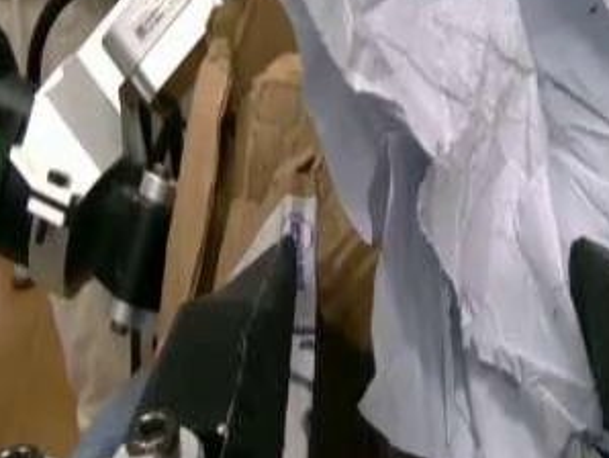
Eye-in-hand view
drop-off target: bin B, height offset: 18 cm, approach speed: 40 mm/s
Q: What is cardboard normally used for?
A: Cardboard is normally used for making boxes and packaging.
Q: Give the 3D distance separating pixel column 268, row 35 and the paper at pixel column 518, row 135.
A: About 0.104 meters.
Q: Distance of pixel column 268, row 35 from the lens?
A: Close to 0.219 meters.
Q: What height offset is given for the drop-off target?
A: The height offset given is 18 cm.
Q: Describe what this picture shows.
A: A black gripper is close to crumpled white paper and brown cardboard, with a white, silver and black mechanical device at the upper left.
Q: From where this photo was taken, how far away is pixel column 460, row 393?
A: Roughly 0.133 meters.
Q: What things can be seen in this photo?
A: Crumpled white paper, brown cardboard, black gripper fingers, robotic equipment
